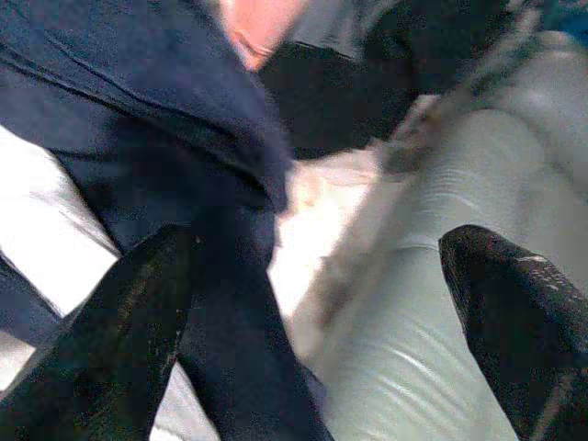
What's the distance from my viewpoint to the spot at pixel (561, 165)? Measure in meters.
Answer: 0.94 meters.
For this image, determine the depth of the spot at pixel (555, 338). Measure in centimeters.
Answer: Somewhere near 6 centimeters.
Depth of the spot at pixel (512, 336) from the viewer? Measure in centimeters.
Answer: 7 centimeters.
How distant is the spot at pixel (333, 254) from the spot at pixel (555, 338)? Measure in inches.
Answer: Estimated: 39 inches.
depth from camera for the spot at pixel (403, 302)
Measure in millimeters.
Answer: 578 millimeters from the camera.
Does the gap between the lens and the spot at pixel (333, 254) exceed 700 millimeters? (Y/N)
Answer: Y.
